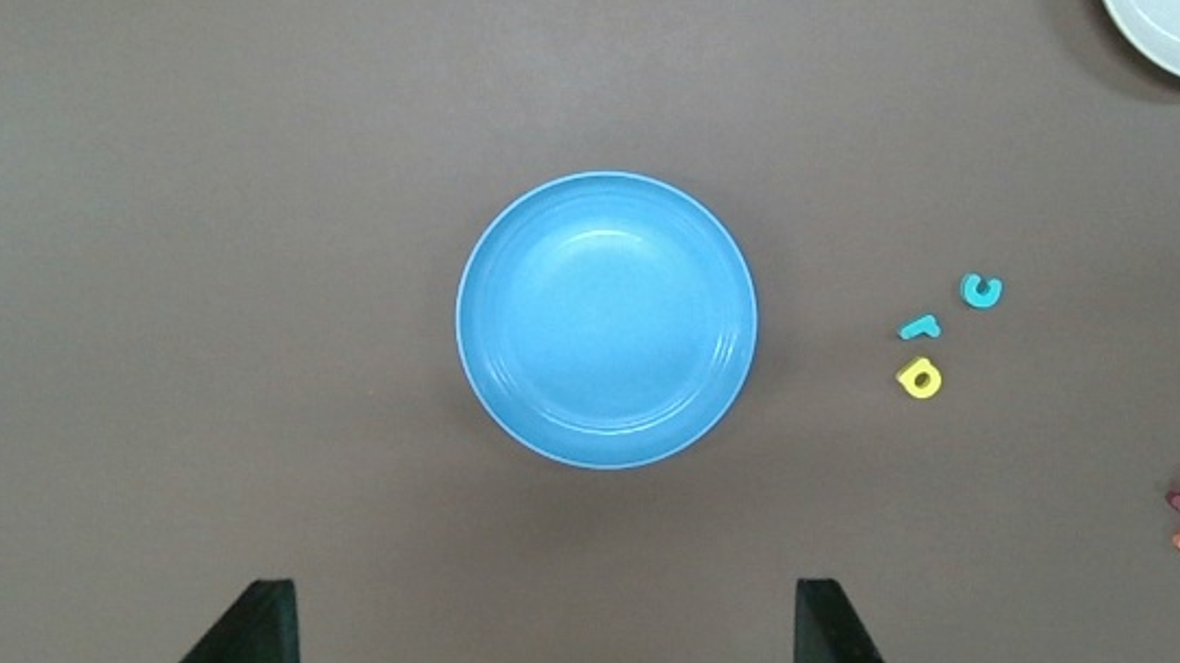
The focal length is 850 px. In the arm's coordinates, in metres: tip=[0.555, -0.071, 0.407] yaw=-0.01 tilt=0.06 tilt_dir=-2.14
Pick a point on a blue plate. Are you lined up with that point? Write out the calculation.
Blue plate: pixel (607, 292)
Spot straight below the gripper: (606, 288)
Gap right in the image ≈ 0.000 m
Gap up in the image ≈ -0.003 m
Image right, in the arm's axes = (cos(yaw), sin(yaw)) = (cos(-0.01), sin(-0.01)) = (1.000, -0.010)
Image up, in the arm's axes = (-sin(yaw), cos(yaw)) = (0.010, 1.000)
Move = gap right · image right + gap up · image up = 0.000 · (1.000, -0.010) + (-0.003) · (0.010, 1.000) = (0.000, -0.003) m
Target = tip + move = (0.555, -0.071) + (0.000, -0.003) = (0.555, -0.074) m
Distance to move = √(0.000² + (-0.003)²) = 0.003 m
Lined up (within 0.02 m)? 0.003 < 0.02, so yes
